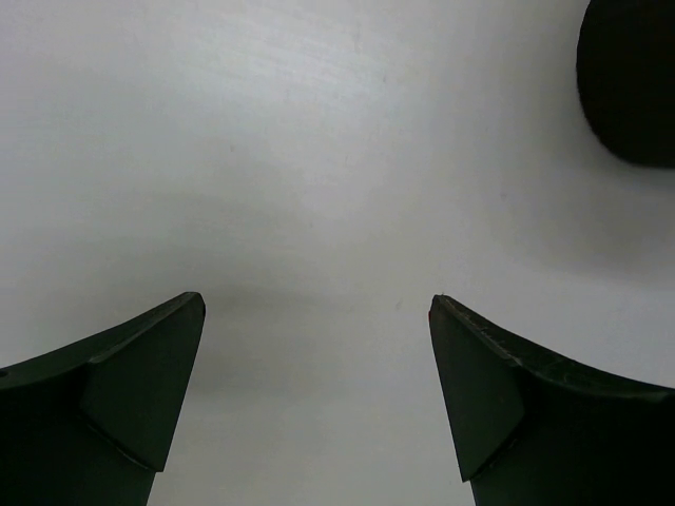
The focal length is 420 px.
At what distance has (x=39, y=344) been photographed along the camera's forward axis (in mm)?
275

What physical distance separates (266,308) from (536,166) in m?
0.243

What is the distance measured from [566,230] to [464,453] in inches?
11.93

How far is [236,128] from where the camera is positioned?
0.903 feet

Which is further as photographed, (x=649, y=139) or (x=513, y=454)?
(x=649, y=139)

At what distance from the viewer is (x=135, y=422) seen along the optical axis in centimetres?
10.1

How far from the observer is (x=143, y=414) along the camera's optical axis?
10.5 cm

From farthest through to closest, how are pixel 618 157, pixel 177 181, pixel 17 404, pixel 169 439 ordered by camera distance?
pixel 618 157, pixel 177 181, pixel 169 439, pixel 17 404

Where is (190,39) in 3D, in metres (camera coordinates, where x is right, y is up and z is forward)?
(-0.087, 0.137, 0.258)

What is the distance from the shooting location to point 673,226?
37.9 centimetres

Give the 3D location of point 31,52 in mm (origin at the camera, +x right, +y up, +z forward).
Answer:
(-175, 120, 241)

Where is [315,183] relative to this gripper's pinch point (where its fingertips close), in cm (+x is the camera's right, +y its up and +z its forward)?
(-0.4, 6.9, 14.6)

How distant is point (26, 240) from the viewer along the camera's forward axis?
0.260 m

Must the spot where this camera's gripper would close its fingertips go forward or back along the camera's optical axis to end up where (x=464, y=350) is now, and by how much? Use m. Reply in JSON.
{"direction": "back", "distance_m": 0.039}

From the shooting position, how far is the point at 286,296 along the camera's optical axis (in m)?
0.307

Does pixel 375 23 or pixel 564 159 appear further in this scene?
pixel 564 159

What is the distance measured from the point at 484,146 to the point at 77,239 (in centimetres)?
29.8

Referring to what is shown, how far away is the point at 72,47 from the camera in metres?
0.245

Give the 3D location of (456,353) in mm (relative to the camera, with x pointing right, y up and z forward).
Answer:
(36, -28, 119)

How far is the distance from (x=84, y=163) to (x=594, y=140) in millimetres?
386

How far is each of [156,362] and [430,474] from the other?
13.52 inches

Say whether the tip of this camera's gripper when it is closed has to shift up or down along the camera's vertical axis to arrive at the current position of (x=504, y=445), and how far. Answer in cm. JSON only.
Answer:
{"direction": "down", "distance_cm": 2.2}

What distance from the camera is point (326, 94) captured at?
0.932 feet

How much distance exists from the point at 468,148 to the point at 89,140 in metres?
0.264

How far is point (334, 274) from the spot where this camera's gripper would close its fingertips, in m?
0.163

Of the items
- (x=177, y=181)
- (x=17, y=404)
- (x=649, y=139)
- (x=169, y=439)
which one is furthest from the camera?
(x=649, y=139)

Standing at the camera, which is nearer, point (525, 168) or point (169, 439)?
point (169, 439)
